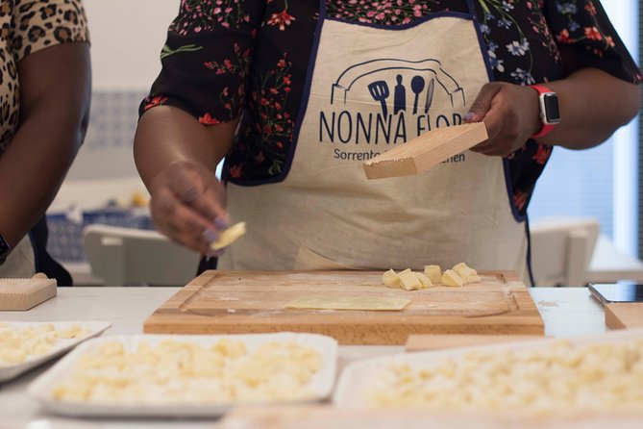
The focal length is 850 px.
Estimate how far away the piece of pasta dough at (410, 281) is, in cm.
122.9
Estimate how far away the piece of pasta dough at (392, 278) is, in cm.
125.2
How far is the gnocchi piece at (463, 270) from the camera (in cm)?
128.1
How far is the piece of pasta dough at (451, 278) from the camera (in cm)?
124.1
